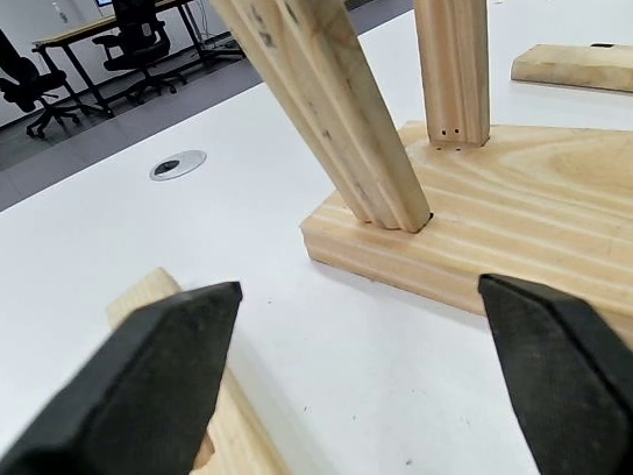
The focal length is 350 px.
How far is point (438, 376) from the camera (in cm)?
16.0
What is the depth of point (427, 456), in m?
0.14
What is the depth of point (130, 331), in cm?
6.3
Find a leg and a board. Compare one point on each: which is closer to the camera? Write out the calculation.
Leg: at (290, 22), depth ≈ 11.4 cm
Board: at (584, 212), depth ≈ 16.6 cm
Comparison: 11.4 < 16.6
Closer to the camera: leg
